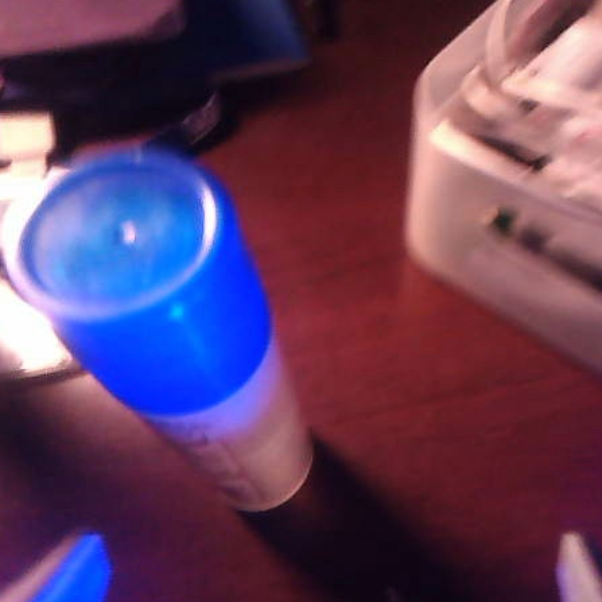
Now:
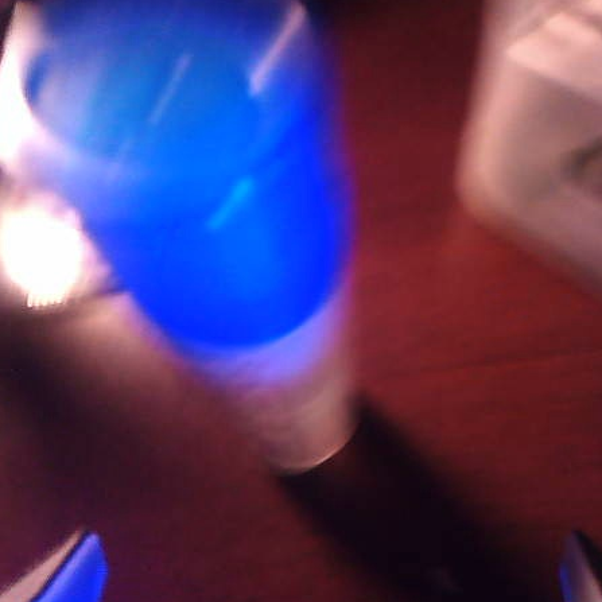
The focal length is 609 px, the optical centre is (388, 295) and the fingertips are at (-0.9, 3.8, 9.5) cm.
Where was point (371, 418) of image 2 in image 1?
[327, 457]
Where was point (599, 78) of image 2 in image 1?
[497, 160]
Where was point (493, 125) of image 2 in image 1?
[419, 199]
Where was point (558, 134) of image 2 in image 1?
[470, 204]
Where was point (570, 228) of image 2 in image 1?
[490, 281]
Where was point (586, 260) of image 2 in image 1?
[507, 307]
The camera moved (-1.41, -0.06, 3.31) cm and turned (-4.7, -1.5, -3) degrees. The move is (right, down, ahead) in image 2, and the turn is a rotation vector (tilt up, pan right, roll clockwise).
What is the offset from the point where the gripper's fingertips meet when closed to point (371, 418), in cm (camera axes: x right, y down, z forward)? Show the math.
In image 1: (327, 457)
Lens distortion: small
With the camera's turn undone = (327, 457) rotated by (4.7, 1.5, 3) degrees = (337, 401)
Disparity in x = 337 - 371 = -34 px
Pixels from centre = 337 - 388 = -51 px
Depth = (focal length * move right - pixels from centre * move ahead) / disparity = (609 * (-1.41) - (-51) * 3.31) / (-34) = (-858.69 - (-168.81)) / (-34) = -689.88 / (-34) = 20.3 cm
Right of the camera = (x - centre x) * depth / focal length = (371 - 388) * 20.3 / 609 = -0.6 cm
Down from the camera = (y - centre y) * depth / focal length = (418 - 295) * 20.3 / 609 = 4.1 cm
From the fingertips = (right, down, depth) - fingertips = (-0.6, 4.1, 20.3) - (-0.9, 3.8, 9.5) = (0.3, 0.3, 10.8) cm
Between the fingers? no
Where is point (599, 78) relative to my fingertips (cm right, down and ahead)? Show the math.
In image 1: (497, 160)
Lens distortion: small
With the camera's turn undone = (497, 160) rotated by (4.7, 1.5, 3) degrees = (525, 112)
Disparity in x = 525 - 599 = -74 px
Pixels from centre = 525 - 388 = 137 px
Depth = (focal length * move right - pixels from centre * move ahead) / disparity = (609 * (-1.41) - 137 * 3.31) / (-74) = (-858.69 - 453.47) / (-74) = -1312.16 / (-74) = 17.7 cm
Right of the camera = (x - centre x) * depth / focal length = (599 - 388) * 17.7 / 609 = 6.1 cm
Down from the camera = (y - centre y) * depth / focal length = (78 - 295) * 17.7 / 609 = -6.3 cm
From the fingertips = (right, down, depth) - fingertips = (6.1, -6.3, 17.7) - (-0.9, 3.8, 9.5) = (7.0, -10.1, 8.2) cm
Between the fingers? no
